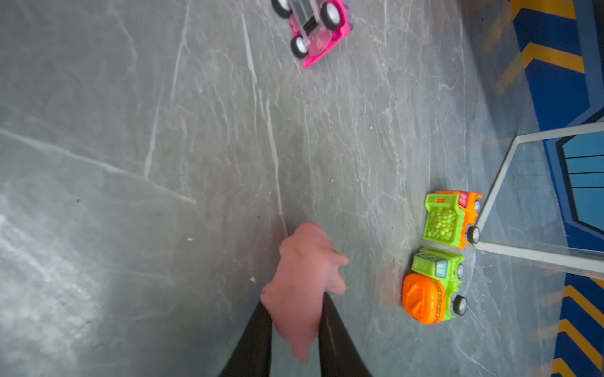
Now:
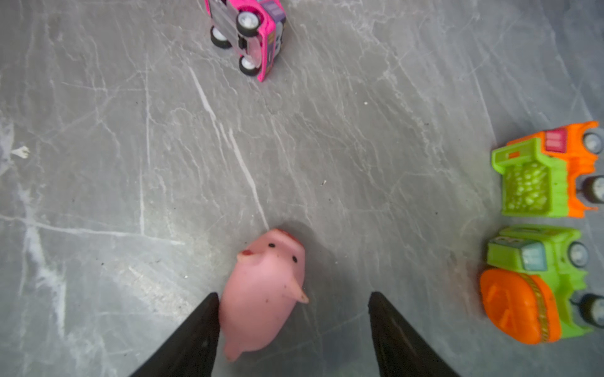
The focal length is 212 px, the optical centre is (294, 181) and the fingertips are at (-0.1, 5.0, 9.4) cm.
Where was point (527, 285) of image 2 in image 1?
[435, 286]
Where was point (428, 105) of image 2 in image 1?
[404, 147]
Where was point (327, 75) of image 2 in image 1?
[352, 91]
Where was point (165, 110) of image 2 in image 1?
[205, 45]
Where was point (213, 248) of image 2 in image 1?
[226, 214]
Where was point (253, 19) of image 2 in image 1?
[336, 15]
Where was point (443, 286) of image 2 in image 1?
[384, 282]
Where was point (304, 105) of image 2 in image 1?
[332, 108]
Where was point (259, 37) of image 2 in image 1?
[334, 33]
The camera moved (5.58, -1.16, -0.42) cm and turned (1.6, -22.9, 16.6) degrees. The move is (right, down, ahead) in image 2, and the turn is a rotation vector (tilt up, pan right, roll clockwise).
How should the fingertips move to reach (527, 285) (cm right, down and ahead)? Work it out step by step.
Match in image 1: (435, 286)
Lens distortion: small
Corrected for the turn = (435, 286) rotated by (-1.6, 22.9, -16.6) degrees = (668, 268)
Shift in x = 668 - 527 = 141 px
Pixels from centre = 668 - 294 = 374 px
Depth = (focal length * move right - pixels from centre * move ahead) / shift = (212 * 5.58 - 374 * (-0.42)) / 141 = (1182.96 - (-157.08)) / 141 = 1340.04 / 141 = 9.5 cm
Right of the camera ≈ 10.4 cm
Down from the camera ≈ 4.4 cm
From the fingertips = (right, down, depth) - fingertips = (10.4, 4.4, 9.5) - (-0.1, 5.0, 9.4) = (10.5, -0.6, 0.1) cm
Between the fingers? no
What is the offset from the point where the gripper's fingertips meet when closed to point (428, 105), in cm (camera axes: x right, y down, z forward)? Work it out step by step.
Match in image 1: (404, 147)
Lens distortion: small
Corrected for the turn = (404, 147) rotated by (-1.6, 22.9, -16.6) degrees = (524, 86)
Shift in x = 524 - 428 = 96 px
Pixels from centre = 524 - 294 = 230 px
Depth = (focal length * move right - pixels from centre * move ahead) / shift = (212 * 5.58 - 230 * (-0.42)) / 96 = (1182.96 - (-96.6)) / 96 = 1279.56 / 96 = 13.3 cm
Right of the camera ≈ 8.4 cm
Down from the camera ≈ -4.5 cm
From the fingertips = (right, down, depth) - fingertips = (8.4, -4.5, 13.3) - (-0.1, 5.0, 9.4) = (8.5, -9.5, 3.9) cm
Between the fingers? no
